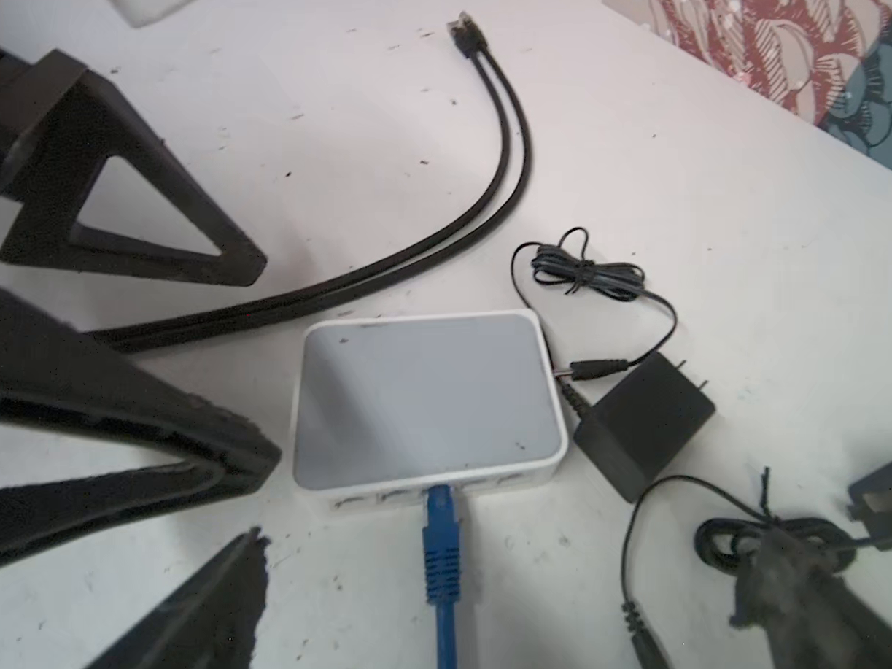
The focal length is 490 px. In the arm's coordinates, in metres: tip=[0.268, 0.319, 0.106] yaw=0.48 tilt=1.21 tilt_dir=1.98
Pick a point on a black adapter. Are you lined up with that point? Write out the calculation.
Black adapter: at (653, 411)
Going straight down, the gripper lands at: (458, 634)
Error right in the picture ≈ 0.075 m
Error up in the picture ≈ 0.072 m
Picture right, in the arm's axes = (cos(yaw), sin(yaw)) = (cos(0.48), sin(0.48)) = (0.887, 0.462)
Picture up, in the arm's axes = (-sin(yaw), cos(yaw)) = (-0.462, 0.887)
Move = error right × picture right + error up × picture up = 0.075 × (0.887, 0.462) + 0.072 × (-0.462, 0.887) = (0.033, 0.099) m
Goal = tip + move = (0.268, 0.319) + (0.033, 0.099) = (0.301, 0.418) m
Length of the move = √(0.033² + 0.099²) = 0.104 m
Lined up (within 0.02 m)? 0.104 ≥ 0.02, so no
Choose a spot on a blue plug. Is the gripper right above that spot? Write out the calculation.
Blue plug: at (439, 532)
Going straight down, the gripper lands at: (458, 634)
Error right in the picture ≈ -0.009 m
Error up in the picture ≈ 0.027 m
Picture right, in the arm's axes = (cos(yaw), sin(yaw)) = (cos(0.48), sin(0.48)) = (0.887, 0.462)
Picture up, in the arm's axes = (-sin(yaw), cos(yaw)) = (-0.462, 0.887)
Move = error right × picture right + error up × picture up = -0.009 × (0.887, 0.462) + 0.027 × (-0.462, 0.887) = (-0.020, 0.020) m
Goal = tip + move = (0.268, 0.319) + (-0.020, 0.020) = (0.248, 0.339) m
Length of the move = √((-0.020)² + 0.020²) = 0.028 m
Lined up (within 0.02 m)? 0.028 ≥ 0.02, so no
